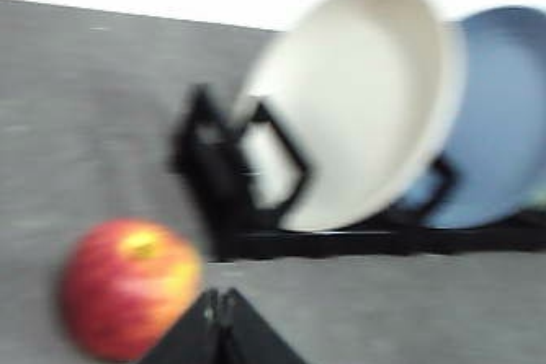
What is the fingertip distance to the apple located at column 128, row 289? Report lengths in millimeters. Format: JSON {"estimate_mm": 268}
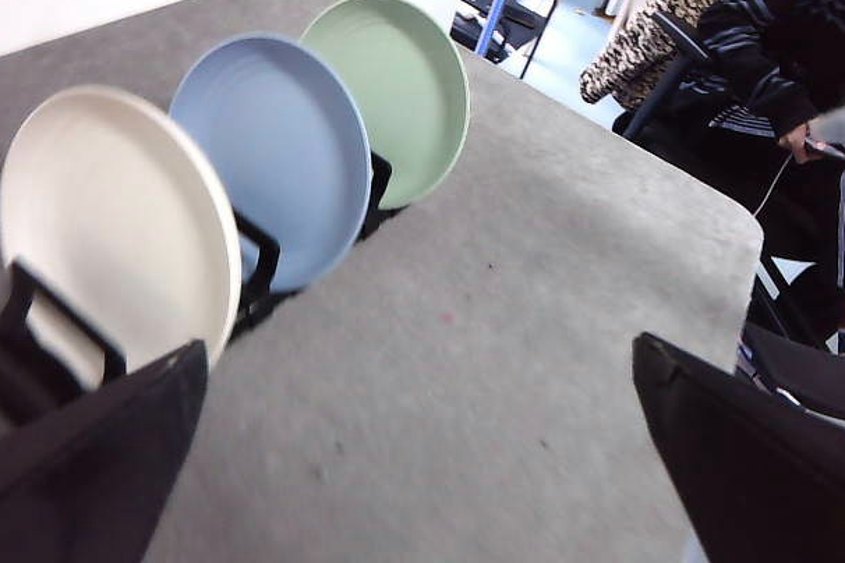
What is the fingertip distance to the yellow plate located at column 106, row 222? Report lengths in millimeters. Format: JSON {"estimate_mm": 399}
